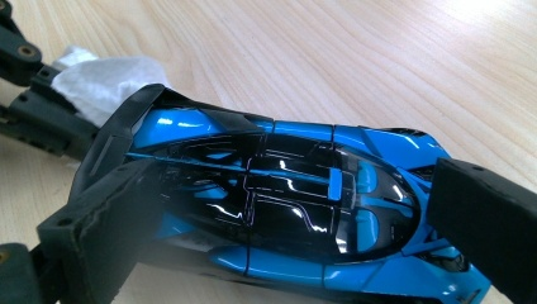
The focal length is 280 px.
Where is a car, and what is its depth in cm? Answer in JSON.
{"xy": [285, 204], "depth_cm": 8.8}
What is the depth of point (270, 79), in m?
0.16
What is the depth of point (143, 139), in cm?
11.0
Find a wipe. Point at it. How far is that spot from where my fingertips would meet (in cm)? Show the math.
Where the fingertips would meet: pixel (289, 167), depth: about 11.2 cm
Wipe: pixel (101, 82), depth: about 10.7 cm
Forward = object depth - fingertip depth = 10.7 - 11.2 = -0.5 cm
Right of the fingertips: about -7.4 cm
Down from the fingertips: about -3.3 cm
Straight-line distance = sqrt(forward^2 + right^2 + down^2) = sqrt((-0.5)^2 + (-7.4)^2 + (-3.3)^2) = 8.1 cm
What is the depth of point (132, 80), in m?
0.11
